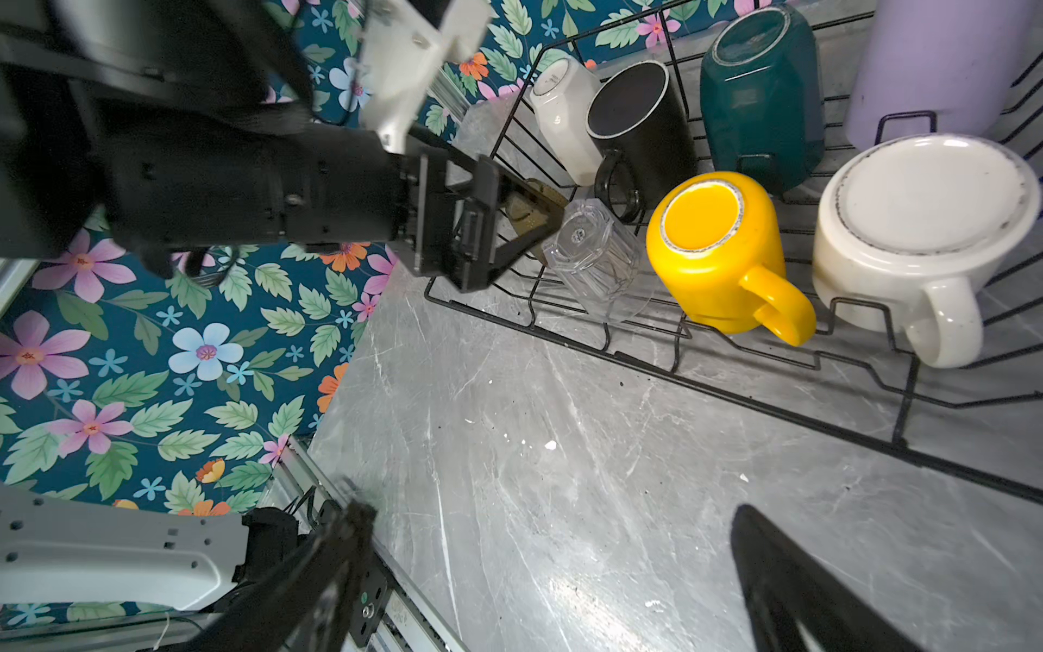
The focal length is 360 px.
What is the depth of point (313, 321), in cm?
69.9
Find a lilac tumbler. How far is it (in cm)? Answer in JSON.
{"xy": [943, 50], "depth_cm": 21.0}
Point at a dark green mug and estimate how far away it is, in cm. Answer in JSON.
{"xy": [758, 85], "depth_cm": 24.1}
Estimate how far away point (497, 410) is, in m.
0.434
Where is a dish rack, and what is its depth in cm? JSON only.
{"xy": [853, 368], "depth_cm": 26.3}
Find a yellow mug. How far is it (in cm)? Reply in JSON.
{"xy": [715, 243], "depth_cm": 22.1}
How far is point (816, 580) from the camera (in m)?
0.069
